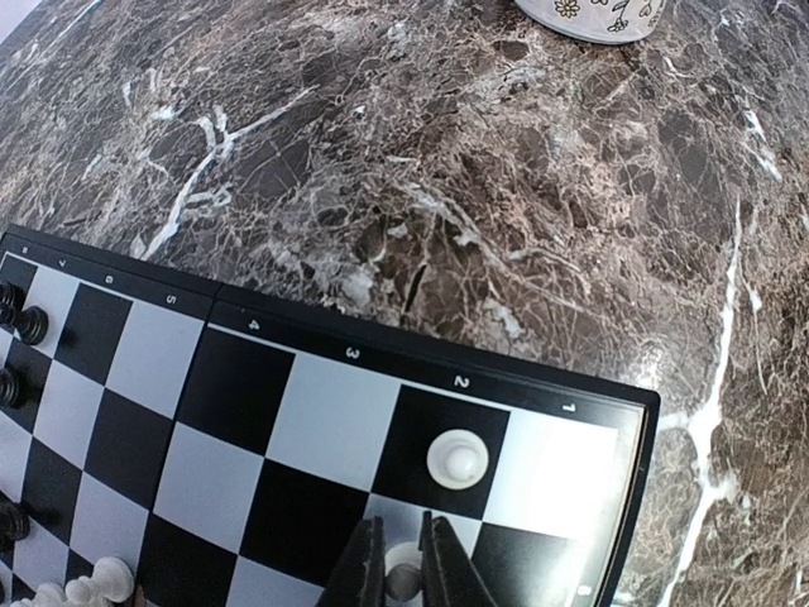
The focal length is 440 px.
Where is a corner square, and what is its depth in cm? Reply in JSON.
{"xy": [425, 416], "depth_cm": 11.6}
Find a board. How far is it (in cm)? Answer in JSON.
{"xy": [206, 433], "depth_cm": 11.8}
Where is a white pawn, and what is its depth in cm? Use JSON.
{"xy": [110, 582], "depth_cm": 10.0}
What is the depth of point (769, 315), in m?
0.130
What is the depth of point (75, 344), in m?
0.130
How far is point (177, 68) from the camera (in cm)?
18.9
